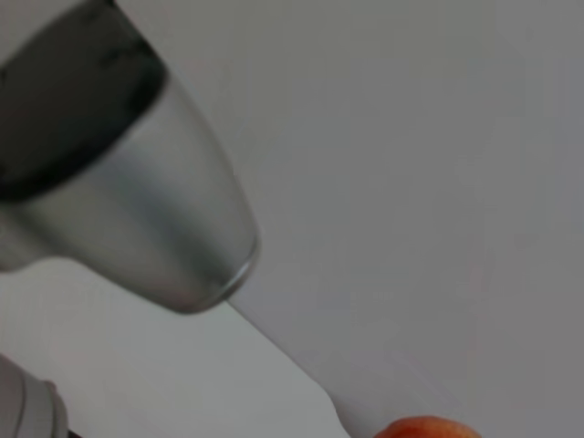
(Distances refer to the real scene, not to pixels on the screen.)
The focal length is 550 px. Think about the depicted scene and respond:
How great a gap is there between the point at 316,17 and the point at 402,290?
23.7cm

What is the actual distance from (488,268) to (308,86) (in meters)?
0.213

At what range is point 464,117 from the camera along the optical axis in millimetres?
395

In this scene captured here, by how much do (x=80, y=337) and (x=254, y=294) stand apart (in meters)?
0.173

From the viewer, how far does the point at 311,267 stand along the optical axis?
0.524 metres

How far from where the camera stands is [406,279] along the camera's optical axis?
45.6 cm

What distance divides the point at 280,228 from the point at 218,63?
176 mm

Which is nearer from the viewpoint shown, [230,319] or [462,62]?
[462,62]

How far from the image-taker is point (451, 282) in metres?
0.429

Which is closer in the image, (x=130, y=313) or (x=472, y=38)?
(x=472, y=38)

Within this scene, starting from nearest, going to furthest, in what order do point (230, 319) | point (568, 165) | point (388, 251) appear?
point (568, 165) < point (388, 251) < point (230, 319)

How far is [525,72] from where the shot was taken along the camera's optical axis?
360mm

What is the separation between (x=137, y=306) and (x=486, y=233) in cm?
35.3

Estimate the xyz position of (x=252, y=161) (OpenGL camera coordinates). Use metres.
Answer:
(-0.046, 0.058, -0.549)

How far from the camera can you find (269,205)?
0.545 m

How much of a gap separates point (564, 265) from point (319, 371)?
0.855 ft

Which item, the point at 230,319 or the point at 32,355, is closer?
the point at 32,355

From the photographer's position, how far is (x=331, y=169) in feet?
1.591

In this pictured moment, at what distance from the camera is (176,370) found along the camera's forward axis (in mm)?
506

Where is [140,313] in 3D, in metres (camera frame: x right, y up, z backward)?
(-0.159, -0.094, -0.560)

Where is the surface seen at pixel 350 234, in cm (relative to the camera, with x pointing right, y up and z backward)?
(4.6, -1.2, -48.5)

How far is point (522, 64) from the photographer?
36.0cm

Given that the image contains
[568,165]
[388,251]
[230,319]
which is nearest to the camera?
[568,165]
